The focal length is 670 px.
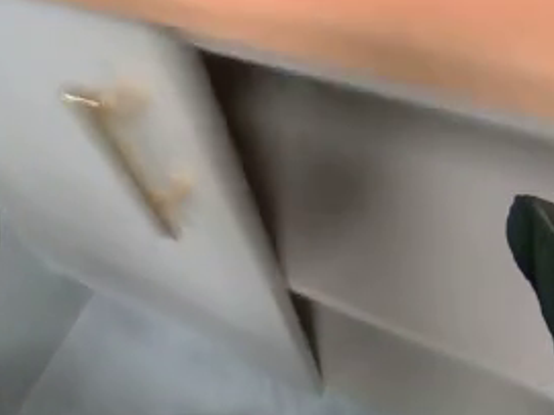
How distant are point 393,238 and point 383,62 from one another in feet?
1.297

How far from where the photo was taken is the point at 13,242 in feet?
2.904

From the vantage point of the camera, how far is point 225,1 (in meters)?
0.266

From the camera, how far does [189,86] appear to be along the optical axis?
313 millimetres

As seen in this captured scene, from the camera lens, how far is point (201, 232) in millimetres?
480

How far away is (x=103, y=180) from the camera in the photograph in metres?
0.495

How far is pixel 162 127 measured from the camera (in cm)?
35.3

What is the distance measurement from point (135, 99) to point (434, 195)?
34.5cm

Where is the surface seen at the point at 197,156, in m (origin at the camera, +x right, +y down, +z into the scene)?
(-0.045, -0.028, 0.369)

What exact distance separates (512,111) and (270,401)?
81.4cm

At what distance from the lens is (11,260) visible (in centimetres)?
88.8

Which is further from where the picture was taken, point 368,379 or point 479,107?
point 368,379

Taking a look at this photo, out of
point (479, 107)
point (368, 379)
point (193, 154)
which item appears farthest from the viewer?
point (368, 379)

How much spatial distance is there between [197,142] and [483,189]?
32.1cm

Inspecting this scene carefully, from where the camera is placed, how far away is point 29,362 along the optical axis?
38.99 inches

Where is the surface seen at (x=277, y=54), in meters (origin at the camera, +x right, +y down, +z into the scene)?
(-0.001, -0.056, 0.246)

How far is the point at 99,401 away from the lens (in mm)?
1010

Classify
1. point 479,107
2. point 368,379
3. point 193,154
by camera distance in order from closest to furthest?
point 479,107
point 193,154
point 368,379

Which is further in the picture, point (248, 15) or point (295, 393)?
point (295, 393)

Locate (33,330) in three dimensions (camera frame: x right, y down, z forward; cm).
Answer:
(-36.7, 18.5, 96.9)

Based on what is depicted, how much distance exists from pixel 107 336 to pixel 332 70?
2.975 feet

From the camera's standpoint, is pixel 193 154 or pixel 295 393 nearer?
pixel 193 154

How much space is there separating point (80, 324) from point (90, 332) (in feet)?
0.071
